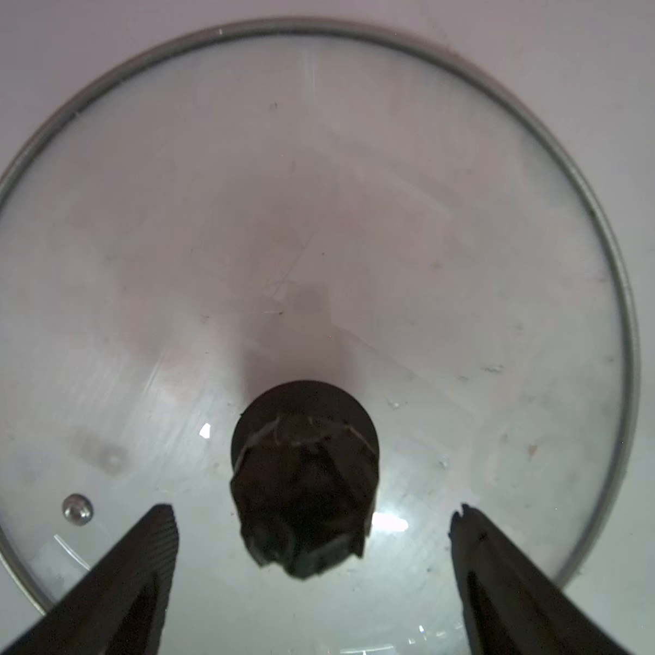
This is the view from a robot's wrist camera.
What left/right and up/down correction puts the black knob located at [304, 476] dead ahead of the jaws?
left 0.1 inches, then up 0.7 inches
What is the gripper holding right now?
Nothing.
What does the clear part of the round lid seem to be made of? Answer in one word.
Glass
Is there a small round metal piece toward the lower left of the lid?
Yes, there is a small round metal piece there.
